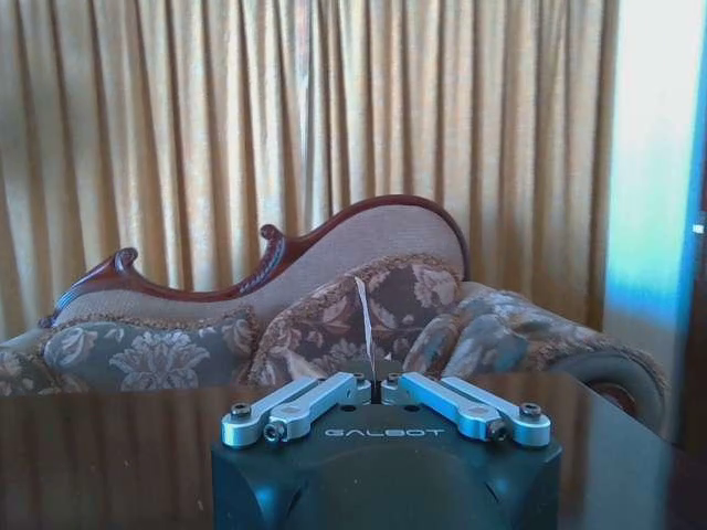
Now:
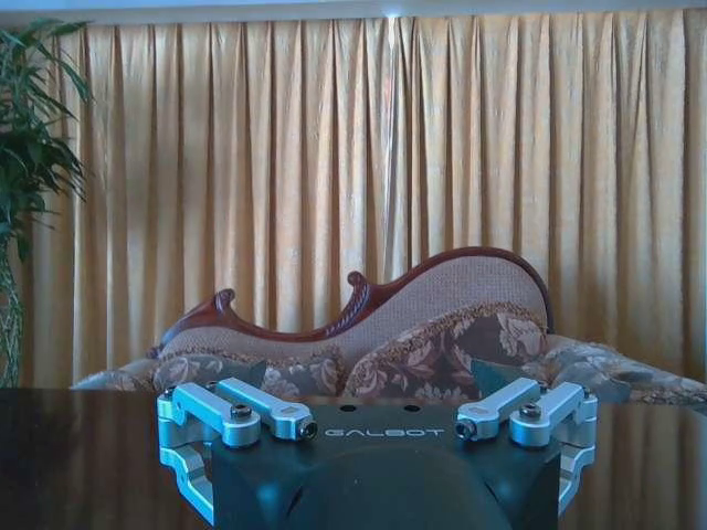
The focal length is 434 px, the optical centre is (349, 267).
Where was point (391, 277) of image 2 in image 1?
[311, 227]
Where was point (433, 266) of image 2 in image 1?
[350, 217]
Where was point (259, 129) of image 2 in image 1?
[156, 62]
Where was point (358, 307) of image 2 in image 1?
[273, 262]
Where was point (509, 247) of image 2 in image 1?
[431, 193]
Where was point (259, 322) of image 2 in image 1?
[171, 282]
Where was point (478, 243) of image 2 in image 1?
[400, 189]
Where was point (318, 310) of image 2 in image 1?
[236, 266]
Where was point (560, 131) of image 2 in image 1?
[482, 71]
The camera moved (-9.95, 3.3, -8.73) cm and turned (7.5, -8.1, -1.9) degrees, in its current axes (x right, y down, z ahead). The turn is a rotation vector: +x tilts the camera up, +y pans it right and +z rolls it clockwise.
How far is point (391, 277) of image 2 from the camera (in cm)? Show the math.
Same point in image 1: (311, 227)
Lens distortion: small
Without the rotation = (311, 227) rotated by (-7.5, 8.1, 1.9) degrees = (373, 284)
Parallax in x = 373 - 391 = -18 px
Pixels from centre = 373 - 349 = 24 px
Depth = (focal length * move right - pixels from centre * move ahead) / parallax = (434 * (-9.95) - 24 * (-8.73)) / (-18) = (-4318.3 - (-209.52)) / (-18) = -4108.78 / (-18) = 228.3 cm
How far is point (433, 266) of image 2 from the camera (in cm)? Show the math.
Same point in image 1: (350, 217)
Lens distortion: small
Without the rotation = (350, 217) rotated by (-7.5, 8.1, 1.9) degrees = (412, 275)
Parallax in x = 412 - 433 = -21 px
Pixels from centre = 412 - 349 = 63 px
Depth = (focal length * move right - pixels from centre * move ahead) / parallax = (434 * (-9.95) - 63 * (-8.73)) / (-21) = (-4318.3 - (-549.99)) / (-21) = -3768.31 / (-21) = 179.4 cm
